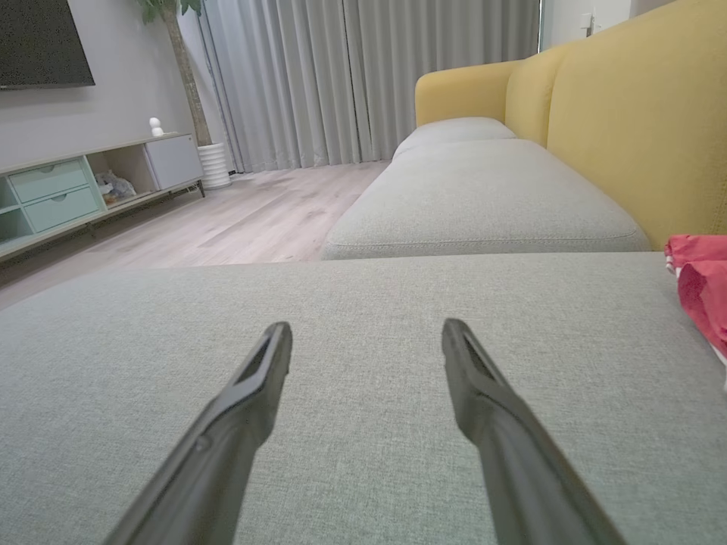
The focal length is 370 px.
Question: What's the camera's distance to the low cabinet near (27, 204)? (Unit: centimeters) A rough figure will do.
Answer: about 178 centimeters

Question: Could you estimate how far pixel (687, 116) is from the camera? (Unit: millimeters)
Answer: about 541 millimeters

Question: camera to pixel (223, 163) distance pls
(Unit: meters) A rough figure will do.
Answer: about 3.31 meters

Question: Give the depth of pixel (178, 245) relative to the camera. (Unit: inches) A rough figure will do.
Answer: about 77 inches

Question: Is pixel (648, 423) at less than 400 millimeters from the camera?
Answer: yes

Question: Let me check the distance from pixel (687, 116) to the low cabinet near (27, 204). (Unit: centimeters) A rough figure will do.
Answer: about 243 centimeters

